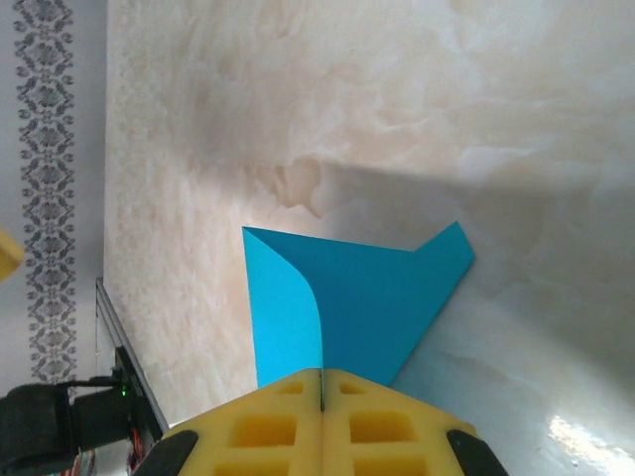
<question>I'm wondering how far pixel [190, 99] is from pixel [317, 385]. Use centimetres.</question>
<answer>27.9 centimetres.</answer>
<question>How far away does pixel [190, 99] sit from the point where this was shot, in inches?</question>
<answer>11.8 inches.</answer>
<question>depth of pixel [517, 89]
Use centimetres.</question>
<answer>10.7 centimetres.</answer>
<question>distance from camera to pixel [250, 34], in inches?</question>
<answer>8.8 inches.</answer>
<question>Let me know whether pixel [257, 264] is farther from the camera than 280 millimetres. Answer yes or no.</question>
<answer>No.</answer>
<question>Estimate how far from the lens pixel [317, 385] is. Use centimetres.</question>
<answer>8.1 centimetres.</answer>
